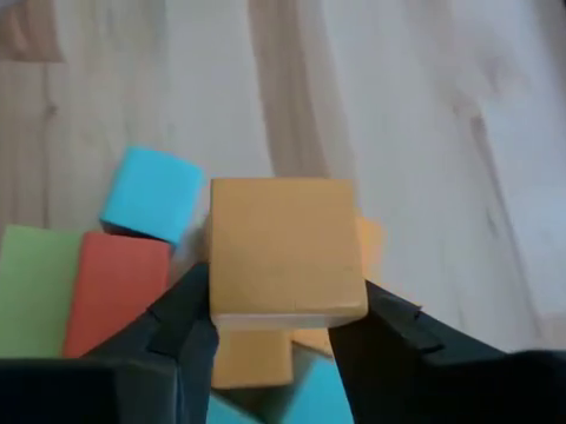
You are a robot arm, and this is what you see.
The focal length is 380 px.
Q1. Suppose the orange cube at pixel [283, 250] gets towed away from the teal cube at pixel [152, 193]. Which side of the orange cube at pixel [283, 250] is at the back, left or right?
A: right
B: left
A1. B

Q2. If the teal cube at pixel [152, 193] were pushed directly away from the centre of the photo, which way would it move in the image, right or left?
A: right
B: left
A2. B

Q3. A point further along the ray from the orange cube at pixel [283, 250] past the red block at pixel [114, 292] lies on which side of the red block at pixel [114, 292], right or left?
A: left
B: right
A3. A

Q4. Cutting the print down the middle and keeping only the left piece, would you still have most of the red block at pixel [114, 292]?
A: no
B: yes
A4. B

